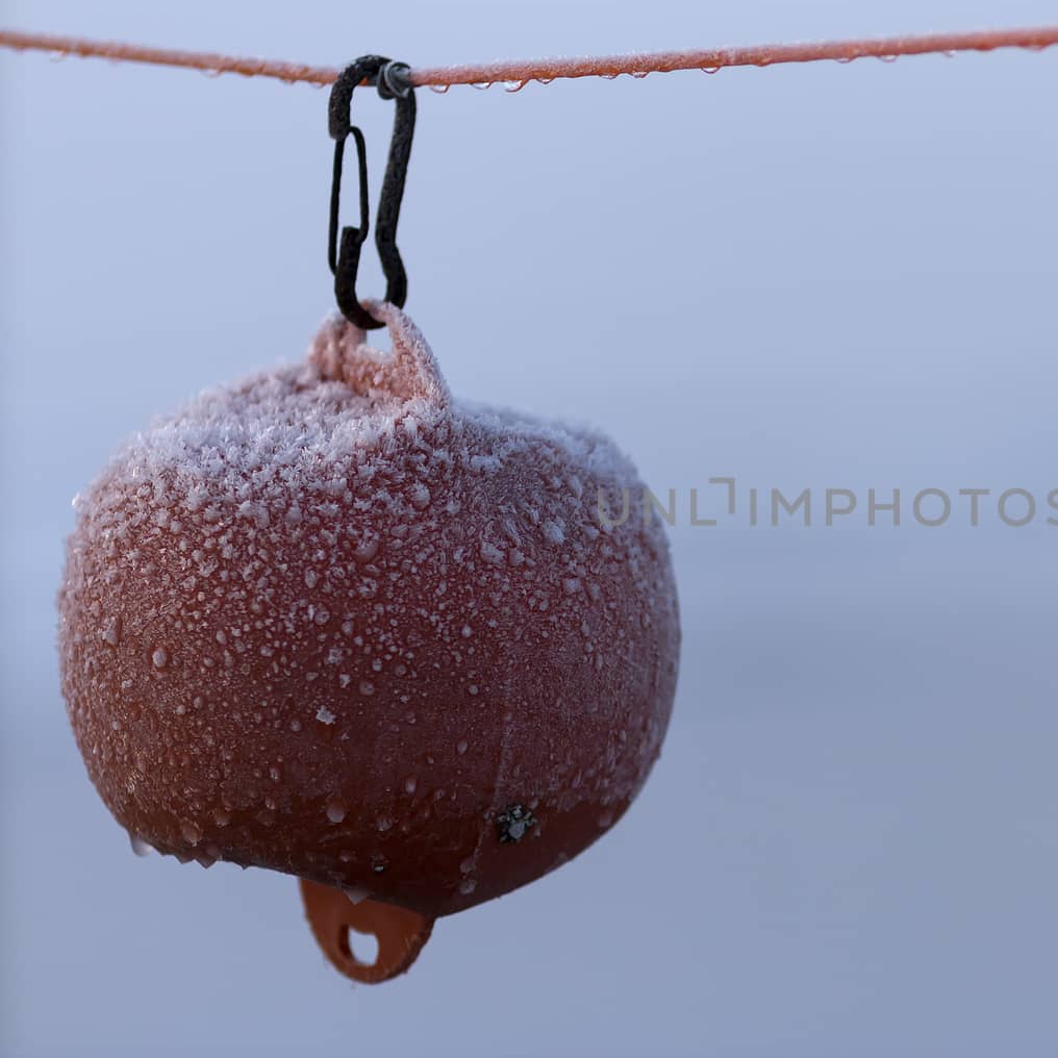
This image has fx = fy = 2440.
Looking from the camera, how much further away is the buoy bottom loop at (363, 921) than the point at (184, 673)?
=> The distance from the camera to the buoy bottom loop at (363, 921) exceeds that to the point at (184, 673) by 0.087 meters.
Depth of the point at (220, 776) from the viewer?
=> Looking through the camera, the point at (220, 776) is about 0.543 meters away.
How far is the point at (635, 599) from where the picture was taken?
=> The camera sees the point at (635, 599) at a depth of 0.583 meters.
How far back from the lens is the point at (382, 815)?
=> Seen from the camera, the point at (382, 815) lies at a depth of 0.547 meters.
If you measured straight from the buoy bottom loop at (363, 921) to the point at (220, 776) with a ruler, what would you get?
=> A straight line from the buoy bottom loop at (363, 921) to the point at (220, 776) would be 0.098 meters long.
